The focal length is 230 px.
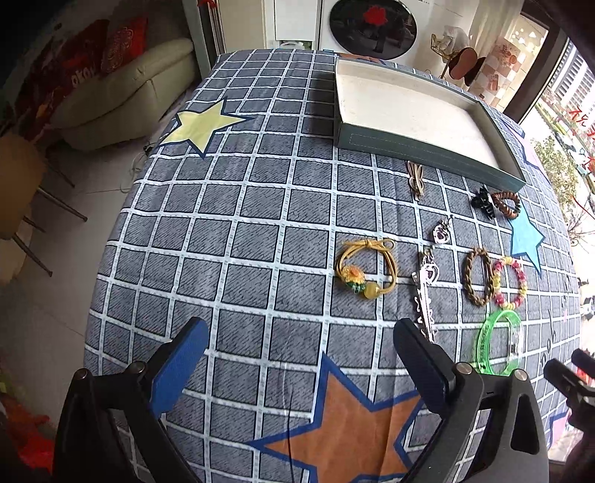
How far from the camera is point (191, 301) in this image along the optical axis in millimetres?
173

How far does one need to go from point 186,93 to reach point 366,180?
138.2 cm

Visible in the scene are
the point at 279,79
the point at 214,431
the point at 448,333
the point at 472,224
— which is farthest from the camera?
the point at 279,79

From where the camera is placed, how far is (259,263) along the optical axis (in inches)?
7.34

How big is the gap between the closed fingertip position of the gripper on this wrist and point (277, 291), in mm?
52

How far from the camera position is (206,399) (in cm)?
14.7

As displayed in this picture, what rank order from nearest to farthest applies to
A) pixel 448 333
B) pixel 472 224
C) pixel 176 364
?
pixel 176 364
pixel 448 333
pixel 472 224

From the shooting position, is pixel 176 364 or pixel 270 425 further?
pixel 270 425

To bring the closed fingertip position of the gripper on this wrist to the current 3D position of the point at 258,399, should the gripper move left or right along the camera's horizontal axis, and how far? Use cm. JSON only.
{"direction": "left", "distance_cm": 3.2}

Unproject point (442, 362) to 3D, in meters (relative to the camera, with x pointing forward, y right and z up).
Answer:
(0.068, 0.055, -0.042)

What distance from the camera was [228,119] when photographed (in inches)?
9.91

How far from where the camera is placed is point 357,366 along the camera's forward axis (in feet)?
0.523

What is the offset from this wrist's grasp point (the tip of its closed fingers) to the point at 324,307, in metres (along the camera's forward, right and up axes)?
(0.045, 0.019, -0.007)

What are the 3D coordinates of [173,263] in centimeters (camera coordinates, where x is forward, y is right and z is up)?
(18.5, -11.4, -0.9)

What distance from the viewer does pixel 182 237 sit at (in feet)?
0.635

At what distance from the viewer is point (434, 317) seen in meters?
0.173

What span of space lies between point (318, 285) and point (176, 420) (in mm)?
175

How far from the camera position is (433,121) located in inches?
10.35

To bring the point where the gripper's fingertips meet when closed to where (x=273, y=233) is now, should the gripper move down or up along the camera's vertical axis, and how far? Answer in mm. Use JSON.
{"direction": "up", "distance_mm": 52}

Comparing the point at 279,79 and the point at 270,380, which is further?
the point at 279,79

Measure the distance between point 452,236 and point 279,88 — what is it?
0.308 metres

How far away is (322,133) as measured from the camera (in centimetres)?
24.2

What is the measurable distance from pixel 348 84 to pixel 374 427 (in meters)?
0.437

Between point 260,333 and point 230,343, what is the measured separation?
26 millimetres

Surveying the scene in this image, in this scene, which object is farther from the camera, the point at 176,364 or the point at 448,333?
the point at 448,333

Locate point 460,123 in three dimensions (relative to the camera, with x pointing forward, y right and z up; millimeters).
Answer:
(271, 272, 222)

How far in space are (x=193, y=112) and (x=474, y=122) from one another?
1.581 feet
